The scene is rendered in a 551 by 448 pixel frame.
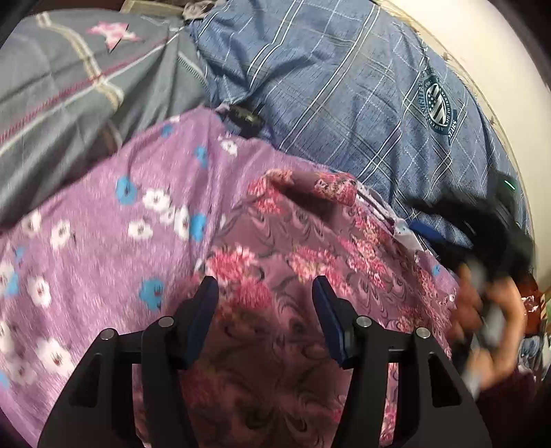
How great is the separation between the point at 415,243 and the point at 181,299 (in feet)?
1.282

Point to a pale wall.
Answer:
[499, 52]

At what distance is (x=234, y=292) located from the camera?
119 millimetres

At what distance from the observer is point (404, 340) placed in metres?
0.062

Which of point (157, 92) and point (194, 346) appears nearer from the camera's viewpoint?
point (194, 346)

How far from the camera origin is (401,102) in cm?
28.0

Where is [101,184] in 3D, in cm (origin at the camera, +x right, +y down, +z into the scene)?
(-12.4, -3.2, 12.5)

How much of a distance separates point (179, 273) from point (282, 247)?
8.2cm

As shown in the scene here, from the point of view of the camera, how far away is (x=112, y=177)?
133 millimetres

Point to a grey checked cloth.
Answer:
[69,76]

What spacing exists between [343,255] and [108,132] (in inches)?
10.17

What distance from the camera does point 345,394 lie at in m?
0.097

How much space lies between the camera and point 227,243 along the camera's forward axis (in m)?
0.140

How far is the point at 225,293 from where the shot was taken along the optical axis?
0.117 m

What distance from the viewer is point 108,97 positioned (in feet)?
0.435

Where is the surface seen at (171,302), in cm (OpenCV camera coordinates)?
(-5.3, 4.3, 10.6)

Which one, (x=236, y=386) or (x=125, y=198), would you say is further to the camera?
(x=125, y=198)

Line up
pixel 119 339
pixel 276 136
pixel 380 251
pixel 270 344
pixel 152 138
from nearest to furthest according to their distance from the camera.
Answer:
pixel 119 339 < pixel 270 344 < pixel 152 138 < pixel 380 251 < pixel 276 136

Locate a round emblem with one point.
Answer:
(438, 105)

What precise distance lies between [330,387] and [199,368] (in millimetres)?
79
